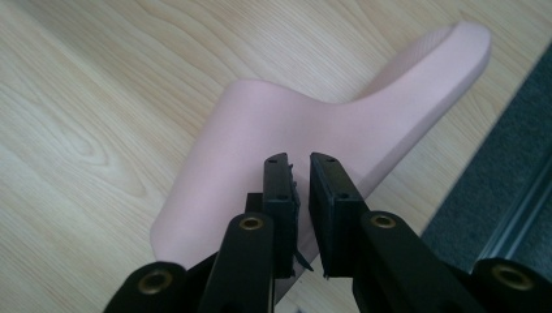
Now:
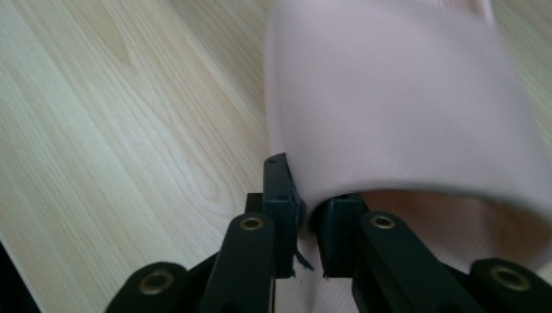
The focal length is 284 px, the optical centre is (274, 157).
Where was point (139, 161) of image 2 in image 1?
[17, 137]
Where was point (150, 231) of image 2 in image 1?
[38, 190]
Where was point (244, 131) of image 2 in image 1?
[103, 97]
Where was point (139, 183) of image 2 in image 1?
[21, 155]
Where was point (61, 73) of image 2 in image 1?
out of view
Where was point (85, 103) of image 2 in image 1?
out of view
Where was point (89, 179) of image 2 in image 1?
out of view
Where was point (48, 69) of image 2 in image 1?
out of view
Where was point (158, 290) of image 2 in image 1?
on the gripper
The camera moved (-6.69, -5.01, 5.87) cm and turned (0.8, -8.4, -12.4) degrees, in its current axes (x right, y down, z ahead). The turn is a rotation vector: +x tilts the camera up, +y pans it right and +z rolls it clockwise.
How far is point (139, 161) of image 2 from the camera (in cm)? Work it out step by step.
In image 1: (17, 137)
Lens distortion: small
Corrected for the turn = (17, 137) rotated by (-0.8, 8.4, 12.4) degrees = (93, 98)
Parallax in y = 98 - 161 = -63 px
Pixels from centre = 98 - 157 = -59 px
Depth = (focal length × move down - pixels from centre × move ahead) / parallax = (284 × (-5.01) - (-59) × 5.87) / (-63) = (-1422.84 - (-346.33)) / (-63) = -1076.51 / (-63) = 17.1 cm
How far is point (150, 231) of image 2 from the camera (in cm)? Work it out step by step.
In image 1: (38, 190)
Lens distortion: small
Corrected for the turn = (38, 190) rotated by (-0.8, 8.4, 12.4) degrees = (99, 148)
Parallax in y = 148 - 231 = -83 px
Pixels from centre = 148 - 157 = -9 px
Depth = (focal length × move down - pixels from centre × move ahead) / parallax = (284 × (-5.01) - (-9) × 5.87) / (-83) = (-1422.84 - (-52.83)) / (-83) = -1370.01 / (-83) = 16.5 cm
